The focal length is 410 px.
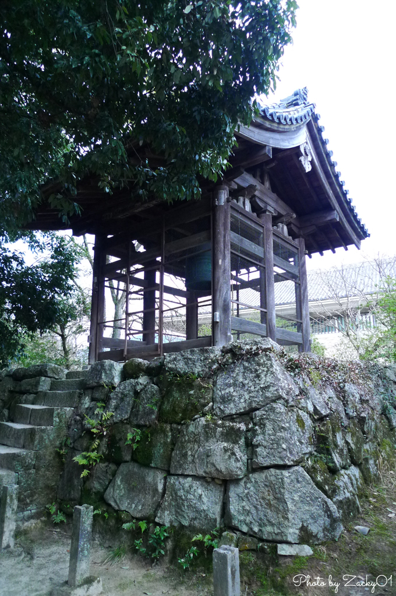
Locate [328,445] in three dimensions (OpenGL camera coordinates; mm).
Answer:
(1216, -1379, -3850)

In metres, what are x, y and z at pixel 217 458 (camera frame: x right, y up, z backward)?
(0.17, -1.37, -3.51)

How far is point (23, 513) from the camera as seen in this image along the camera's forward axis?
4.40 m

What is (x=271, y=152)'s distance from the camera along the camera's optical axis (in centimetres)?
627

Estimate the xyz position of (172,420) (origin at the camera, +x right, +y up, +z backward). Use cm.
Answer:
(-25, -119, -399)

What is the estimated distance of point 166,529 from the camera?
3633 mm

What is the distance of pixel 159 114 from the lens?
170 inches

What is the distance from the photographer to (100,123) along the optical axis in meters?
4.17

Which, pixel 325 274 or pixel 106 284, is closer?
pixel 106 284

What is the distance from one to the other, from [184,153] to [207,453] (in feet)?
10.1

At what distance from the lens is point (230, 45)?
3.67 m

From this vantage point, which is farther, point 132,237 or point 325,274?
point 325,274

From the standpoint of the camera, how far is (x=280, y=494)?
3.23m

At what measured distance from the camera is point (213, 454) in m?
3.55

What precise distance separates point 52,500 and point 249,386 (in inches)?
109

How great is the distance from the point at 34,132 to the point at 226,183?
3056 mm

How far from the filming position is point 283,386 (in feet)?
11.8

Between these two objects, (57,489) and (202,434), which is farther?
(57,489)

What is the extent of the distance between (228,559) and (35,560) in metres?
2.28

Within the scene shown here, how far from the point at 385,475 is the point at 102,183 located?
16.1 ft

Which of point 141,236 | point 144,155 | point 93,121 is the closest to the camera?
point 93,121

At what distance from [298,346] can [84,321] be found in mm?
9968

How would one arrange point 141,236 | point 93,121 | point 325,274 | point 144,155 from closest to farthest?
point 93,121, point 144,155, point 141,236, point 325,274
